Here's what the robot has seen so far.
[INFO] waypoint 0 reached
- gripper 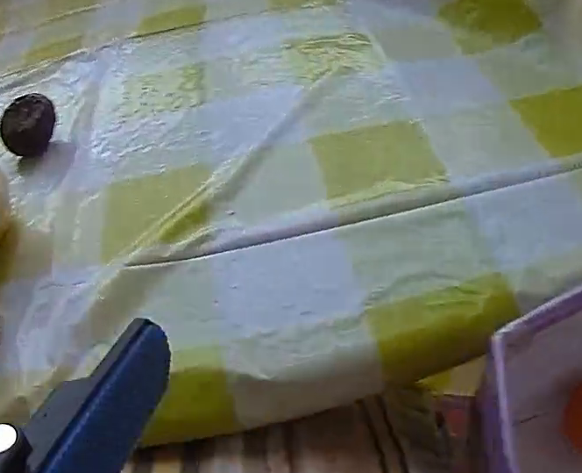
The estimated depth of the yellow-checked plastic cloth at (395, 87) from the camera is 12.2 in.
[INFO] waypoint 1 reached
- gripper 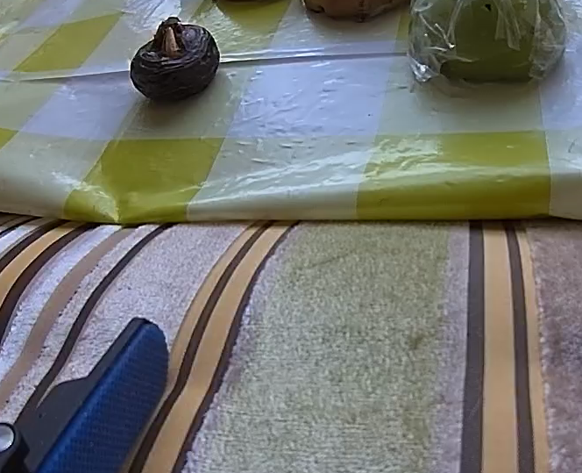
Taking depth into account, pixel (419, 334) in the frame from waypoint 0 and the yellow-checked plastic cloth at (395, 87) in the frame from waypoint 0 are 6.6 in apart.
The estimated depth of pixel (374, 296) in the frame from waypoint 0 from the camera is 8.4 in.
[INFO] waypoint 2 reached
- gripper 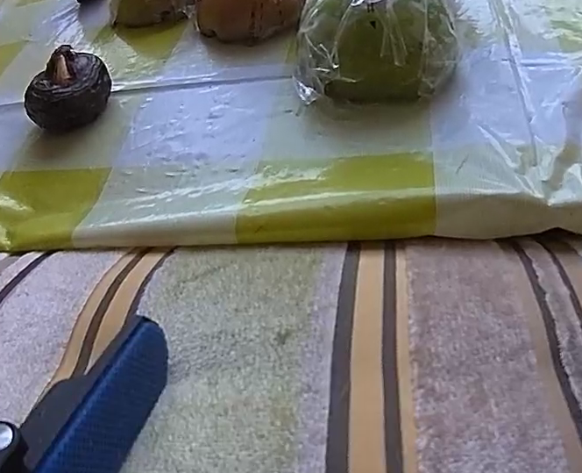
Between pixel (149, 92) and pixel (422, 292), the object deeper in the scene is pixel (149, 92).
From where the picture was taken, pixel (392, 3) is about 6.6 in away.
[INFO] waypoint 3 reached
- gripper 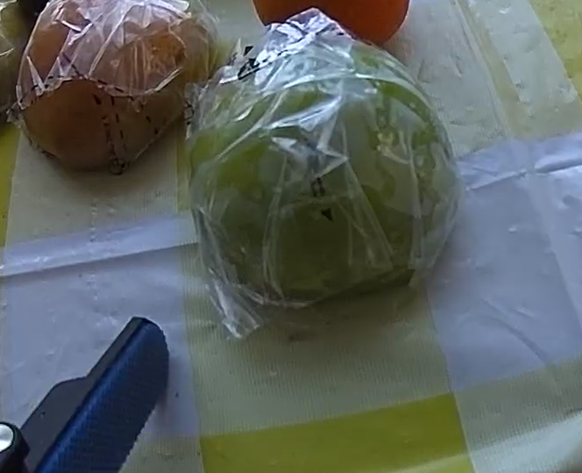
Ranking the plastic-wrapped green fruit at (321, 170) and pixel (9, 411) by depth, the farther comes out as pixel (9, 411).
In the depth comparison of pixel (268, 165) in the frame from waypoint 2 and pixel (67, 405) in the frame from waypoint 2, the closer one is pixel (67, 405) in the frame from waypoint 2.
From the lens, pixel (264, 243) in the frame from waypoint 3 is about 4.1 in away.
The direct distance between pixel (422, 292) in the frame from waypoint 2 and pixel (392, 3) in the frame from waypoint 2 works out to 3.9 in.
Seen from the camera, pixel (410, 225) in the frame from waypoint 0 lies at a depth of 9.2 in.
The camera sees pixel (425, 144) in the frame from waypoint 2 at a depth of 6.5 in.
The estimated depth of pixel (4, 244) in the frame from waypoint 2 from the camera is 6.9 in.
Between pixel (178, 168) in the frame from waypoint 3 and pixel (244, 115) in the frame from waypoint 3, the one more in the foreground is pixel (244, 115) in the frame from waypoint 3.
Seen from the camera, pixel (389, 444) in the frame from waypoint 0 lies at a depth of 8.4 in.
